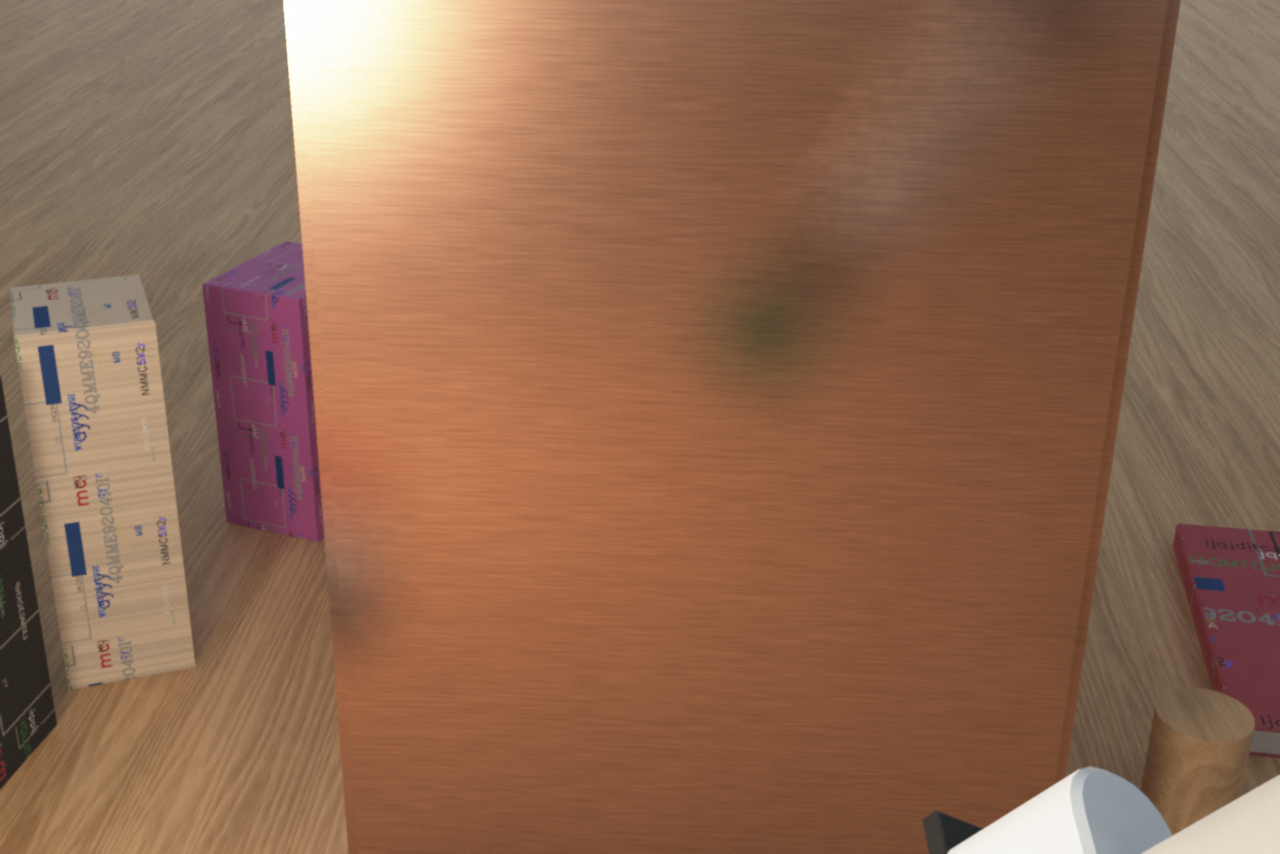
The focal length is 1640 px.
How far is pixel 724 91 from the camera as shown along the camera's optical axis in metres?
0.60

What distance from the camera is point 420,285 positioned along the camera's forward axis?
63.5 cm

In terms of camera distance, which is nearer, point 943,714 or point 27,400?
point 943,714

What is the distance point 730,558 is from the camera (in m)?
0.68

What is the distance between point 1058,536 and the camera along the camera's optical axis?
2.183ft

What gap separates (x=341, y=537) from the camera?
68.3cm

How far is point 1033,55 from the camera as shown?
0.59 metres

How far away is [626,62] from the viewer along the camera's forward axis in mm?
595

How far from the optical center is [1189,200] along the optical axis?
174.7 centimetres

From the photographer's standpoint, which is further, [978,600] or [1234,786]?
[1234,786]

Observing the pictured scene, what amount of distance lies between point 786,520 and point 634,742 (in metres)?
0.13

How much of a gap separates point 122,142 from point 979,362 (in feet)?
4.90

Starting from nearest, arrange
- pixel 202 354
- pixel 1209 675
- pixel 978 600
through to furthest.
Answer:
pixel 978 600 → pixel 1209 675 → pixel 202 354

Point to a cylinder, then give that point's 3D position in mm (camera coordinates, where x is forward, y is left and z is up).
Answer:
(1196,754), at (771, -261, -153)

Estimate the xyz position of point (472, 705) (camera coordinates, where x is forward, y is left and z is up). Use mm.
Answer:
(714, 73, -121)

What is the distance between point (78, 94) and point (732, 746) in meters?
1.69

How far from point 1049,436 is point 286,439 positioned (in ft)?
1.73

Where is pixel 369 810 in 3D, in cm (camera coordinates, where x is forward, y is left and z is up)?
(74.1, 12.2, -17.3)
